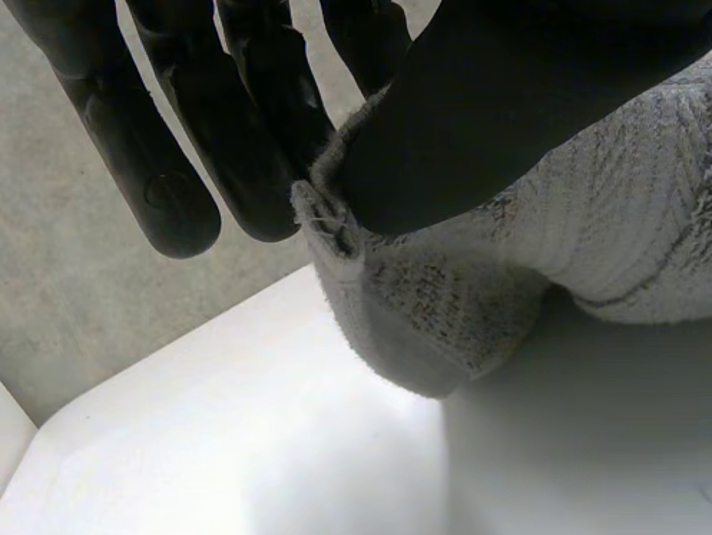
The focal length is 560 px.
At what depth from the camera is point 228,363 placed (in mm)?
520

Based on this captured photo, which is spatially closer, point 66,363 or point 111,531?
point 111,531

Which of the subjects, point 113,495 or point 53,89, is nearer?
point 113,495

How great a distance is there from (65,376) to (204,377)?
0.773ft

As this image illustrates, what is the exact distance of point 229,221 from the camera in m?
0.656

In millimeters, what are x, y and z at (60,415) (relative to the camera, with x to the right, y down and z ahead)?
(-330, 165, 618)

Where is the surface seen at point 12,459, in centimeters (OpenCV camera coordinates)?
(-34.3, 19.2, 54.9)

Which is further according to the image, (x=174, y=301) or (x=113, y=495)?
(x=174, y=301)

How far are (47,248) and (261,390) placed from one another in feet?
1.105

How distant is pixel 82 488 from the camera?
0.438m

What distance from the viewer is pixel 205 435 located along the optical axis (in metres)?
0.416

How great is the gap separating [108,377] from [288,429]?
0.381 meters

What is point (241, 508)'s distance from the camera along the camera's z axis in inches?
12.60

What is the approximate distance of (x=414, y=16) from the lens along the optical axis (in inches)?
25.99

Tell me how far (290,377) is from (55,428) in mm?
326

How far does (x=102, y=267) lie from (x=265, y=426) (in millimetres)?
348

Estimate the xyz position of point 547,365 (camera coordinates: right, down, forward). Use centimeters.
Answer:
(9.5, 4.8, 28.4)

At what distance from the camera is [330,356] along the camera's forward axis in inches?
17.01

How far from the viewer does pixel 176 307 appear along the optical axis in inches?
26.00

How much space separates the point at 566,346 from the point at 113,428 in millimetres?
416

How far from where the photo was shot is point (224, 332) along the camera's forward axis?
0.607 meters
